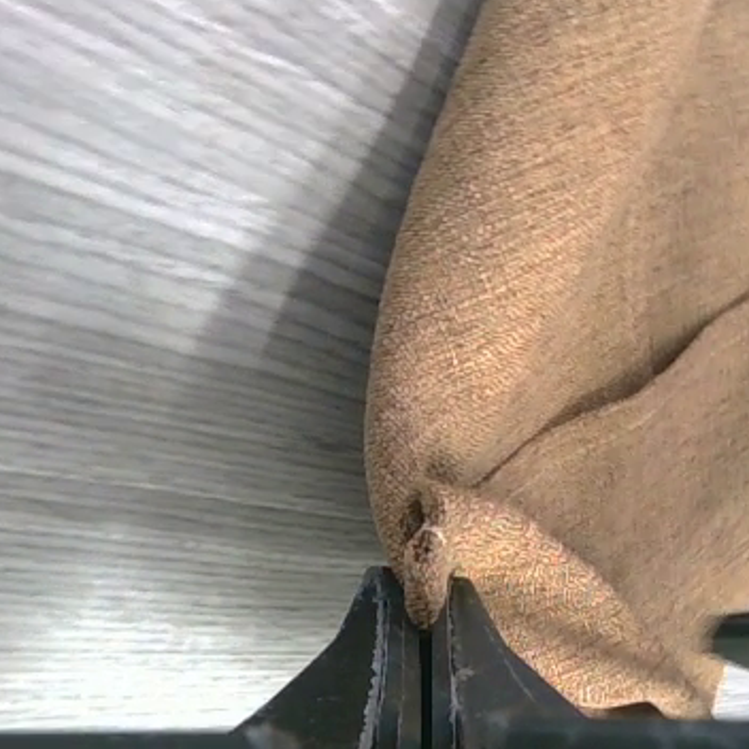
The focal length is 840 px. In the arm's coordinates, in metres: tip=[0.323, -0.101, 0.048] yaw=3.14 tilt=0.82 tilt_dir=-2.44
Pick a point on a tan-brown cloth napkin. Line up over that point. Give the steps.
Tan-brown cloth napkin: at (705, 184)
Where the gripper would land: (311, 522)
Gap right in the image ≈ 0.116 m
Gap up in the image ≈ 0.065 m
Image right, in the arm's axes = (cos(yaw), sin(yaw)) = (cos(3.14), sin(3.14)) = (-1.000, 0.002)
Image up, in the arm's axes = (-sin(yaw), cos(yaw)) = (-0.002, -1.000)
Move = gap right × image right + gap up × image up = 0.116 × (-1.000, 0.002) + 0.065 × (-0.002, -1.000) = (-0.116, -0.065) m
Target = tip + move = (0.323, -0.101) + (-0.116, -0.065) = (0.207, -0.166) m
Length of the move = √((-0.116)² + (-0.065)²) = 0.133 m
Lined up before the move (within 0.02 m)? 0.133 ≥ 0.02, so no
